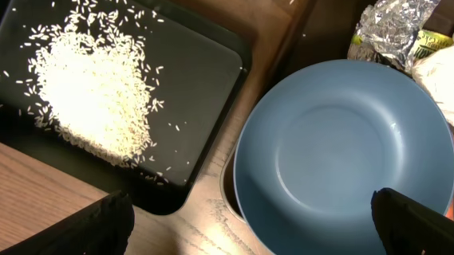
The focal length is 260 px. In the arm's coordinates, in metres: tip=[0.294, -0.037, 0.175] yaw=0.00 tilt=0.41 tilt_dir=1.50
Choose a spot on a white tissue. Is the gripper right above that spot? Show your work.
White tissue: pixel (441, 71)
Spot straight below the gripper: (245, 142)
Offset right in the image ≈ 0.186 m
Offset up in the image ≈ 0.068 m
Image right, in the arm's axes = (cos(yaw), sin(yaw)) = (cos(0.00), sin(0.00)) = (1.000, 0.000)
Image up, in the arm's axes = (-sin(yaw), cos(yaw)) = (0.000, 1.000)
Move = offset right × image right + offset up × image up = 0.186 × (1.000, 0.000) + 0.068 × (0.000, 1.000) = (0.186, 0.068) m
New position = tip + move = (0.294, -0.037) + (0.186, 0.068) = (0.480, 0.031) m
Length of the move = √(0.186² + 0.068²) = 0.198 m
Lined up (within 0.02 m)? 0.198 ≥ 0.02, so no
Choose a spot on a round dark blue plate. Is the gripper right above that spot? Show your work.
Round dark blue plate: pixel (345, 136)
Spot straight below the gripper: (245, 142)
Offset right in the image ≈ 0.108 m
Offset up in the image ≈ 0.000 m
Image right, in the arm's axes = (cos(yaw), sin(yaw)) = (cos(0.00), sin(0.00)) = (1.000, 0.000)
Image up, in the arm's axes = (-sin(yaw), cos(yaw)) = (0.000, 1.000)
Move = offset right × image right + offset up × image up = 0.108 × (1.000, 0.000) + 0.000 × (0.000, 1.000) = (0.108, 0.000) m
New position = tip + move = (0.294, -0.037) + (0.108, 0.000) = (0.402, -0.037) m
Length of the move = √(0.108² + 0.000²) = 0.108 m
Lined up (within 0.02 m)? 0.108 ≥ 0.02, so no
